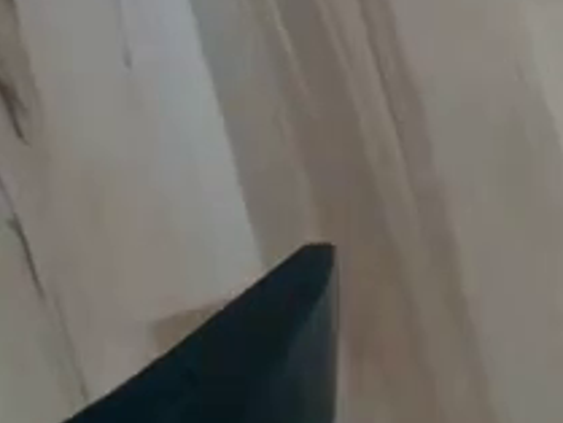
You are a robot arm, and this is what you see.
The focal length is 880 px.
Is pixel <416, 246> less than 0.4 meters out from the lens?
Answer:
Yes.
Depth of pixel <338, 1> from the viewer?
Answer:
0.237 meters.
Estimate depth: pixel <410, 114>.
Answer:
0.237 meters.
From the camera, how far is pixel <389, 286>?
Answer:
0.237 meters.
Can you tell how far pixel <413, 300> is from the camera?
Answer:
0.237 meters.
i need the depth for pixel <356, 249>
Answer:
0.237 meters.
If I'm looking through this camera, how far away is pixel <346, 168>?
Answer:
0.237 meters.
